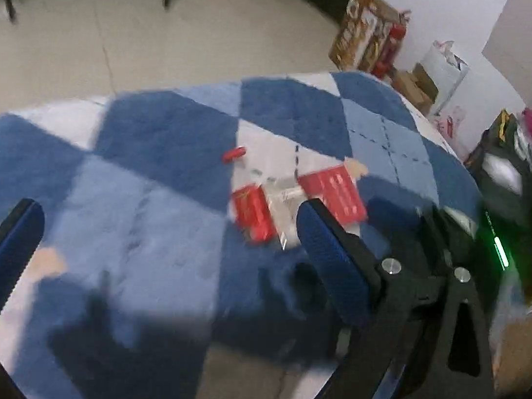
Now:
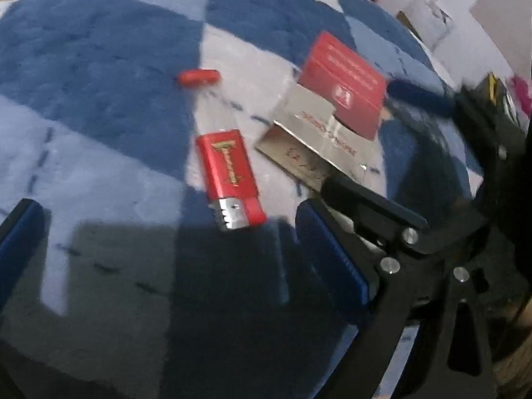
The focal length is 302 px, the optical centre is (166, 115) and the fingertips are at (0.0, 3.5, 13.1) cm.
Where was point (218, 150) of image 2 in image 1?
[246, 198]
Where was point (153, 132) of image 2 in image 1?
[208, 188]
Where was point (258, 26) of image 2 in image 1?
[274, 117]
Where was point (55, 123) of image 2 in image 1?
[152, 182]
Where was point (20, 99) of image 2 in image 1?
[128, 167]
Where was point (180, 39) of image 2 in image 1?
[224, 130]
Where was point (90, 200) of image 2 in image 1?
[175, 226]
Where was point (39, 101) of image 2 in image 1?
[140, 169]
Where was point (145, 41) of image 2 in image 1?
[202, 132]
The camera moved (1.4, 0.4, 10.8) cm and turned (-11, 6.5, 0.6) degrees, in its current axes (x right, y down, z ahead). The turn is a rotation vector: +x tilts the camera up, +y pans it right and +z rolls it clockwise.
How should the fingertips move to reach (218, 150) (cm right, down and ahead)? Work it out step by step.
Same point in image 1: (246, 198)
Lens distortion: too large to triangulate
Depth ~ 13.6 cm
Right of the camera = (x - centre x) * depth / focal length = (218 - 166) * 13.6 / 302 = 2.3 cm
Down from the camera = (y - centre y) * depth / focal length = (150 - 115) * 13.6 / 302 = 1.6 cm
From the fingertips = (right, down, depth) - fingertips = (2.3, 1.6, 13.6) - (0.0, 3.5, 13.1) = (2.3, -1.9, 0.5) cm
Between the fingers? maybe
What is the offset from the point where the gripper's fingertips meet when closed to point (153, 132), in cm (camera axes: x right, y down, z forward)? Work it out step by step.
Same point in image 1: (208, 188)
Lens distortion: too large to triangulate
Depth ~ 14.5 cm
Right of the camera = (x - centre x) * depth / focal length = (153 - 166) * 14.5 / 302 = -0.6 cm
Down from the camera = (y - centre y) * depth / focal length = (132 - 115) * 14.5 / 302 = 0.8 cm
From the fingertips = (right, down, depth) - fingertips = (-0.6, 0.8, 14.5) - (0.0, 3.5, 13.1) = (-0.6, -2.7, 1.4) cm
Between the fingers? no
